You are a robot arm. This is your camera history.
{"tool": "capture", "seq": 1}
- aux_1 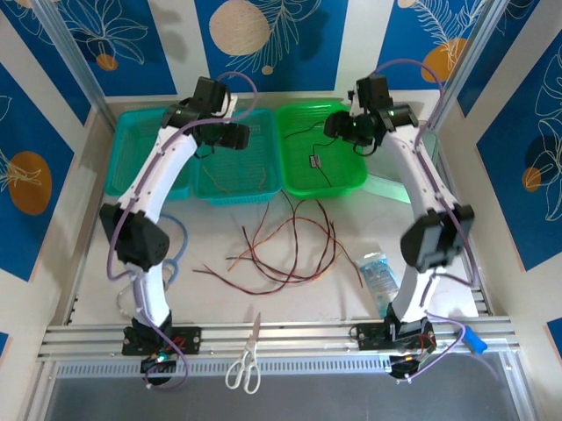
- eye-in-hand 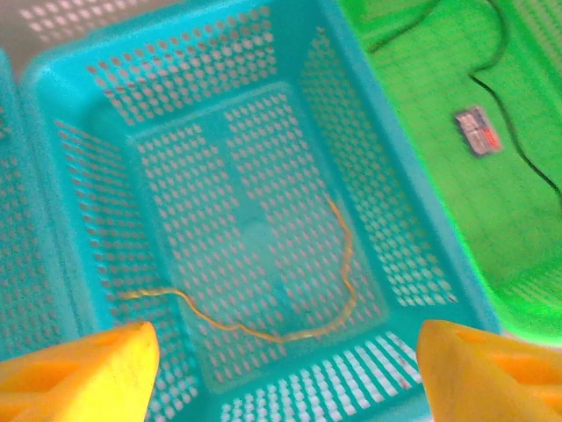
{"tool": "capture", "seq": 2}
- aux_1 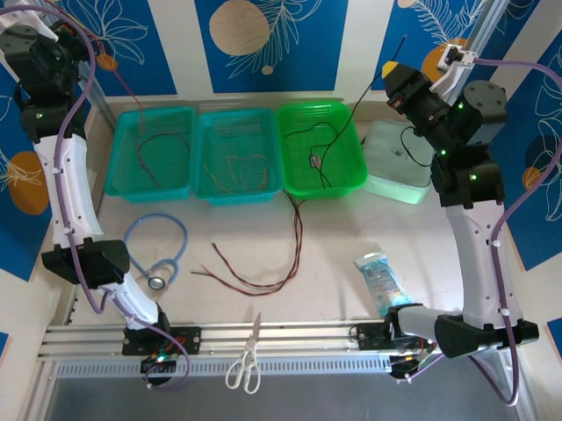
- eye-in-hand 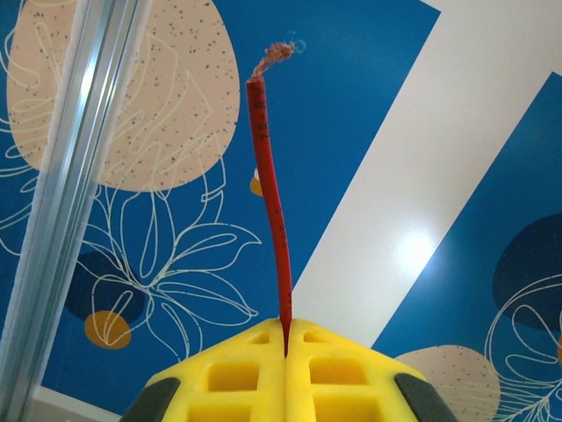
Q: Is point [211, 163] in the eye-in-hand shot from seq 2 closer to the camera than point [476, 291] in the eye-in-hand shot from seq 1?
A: no
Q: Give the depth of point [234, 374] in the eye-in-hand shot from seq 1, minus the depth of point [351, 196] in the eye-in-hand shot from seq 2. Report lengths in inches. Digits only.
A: -2.1
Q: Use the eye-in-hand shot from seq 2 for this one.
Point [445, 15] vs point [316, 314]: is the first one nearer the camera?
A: yes
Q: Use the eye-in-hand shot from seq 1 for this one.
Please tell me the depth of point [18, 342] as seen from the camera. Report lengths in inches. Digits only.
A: 12.7
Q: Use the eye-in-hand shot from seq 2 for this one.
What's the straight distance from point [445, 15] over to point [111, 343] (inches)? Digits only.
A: 21.0
